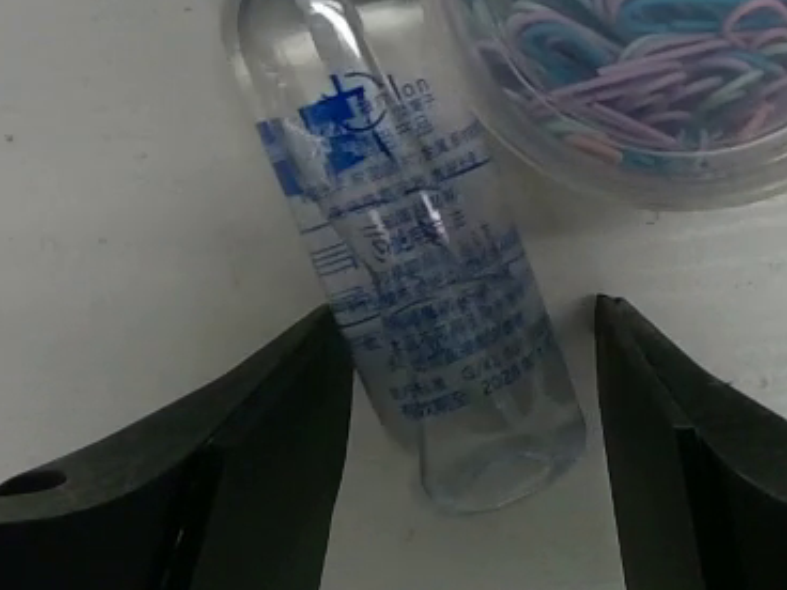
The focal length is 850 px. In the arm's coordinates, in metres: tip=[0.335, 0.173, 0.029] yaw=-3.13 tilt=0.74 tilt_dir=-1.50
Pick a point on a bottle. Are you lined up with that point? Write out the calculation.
Bottle: at (379, 159)
Where the gripper would land if it went straight down: (475, 318)
Offset right in the picture ~ -0.010 m
Offset up in the picture ~ 0.030 m
Picture right, in the arm's axes = (cos(yaw), sin(yaw)) = (cos(-3.13), sin(-3.13)) = (-1.000, -0.012)
Picture up, in the arm's axes = (-sin(yaw), cos(yaw)) = (0.012, -1.000)
Move = offset right * picture right + offset up * picture up = -0.010 * (-1.000, -0.012) + 0.030 * (0.012, -1.000) = (0.010, -0.030) m
New position = tip + move = (0.335, 0.173) + (0.010, -0.030) = (0.345, 0.143) m
Length of the move = sqrt(0.010**2 + (-0.030)**2) = 0.032 m
Lined up (within 0.02 m)? 0.032 >= 0.02, so no
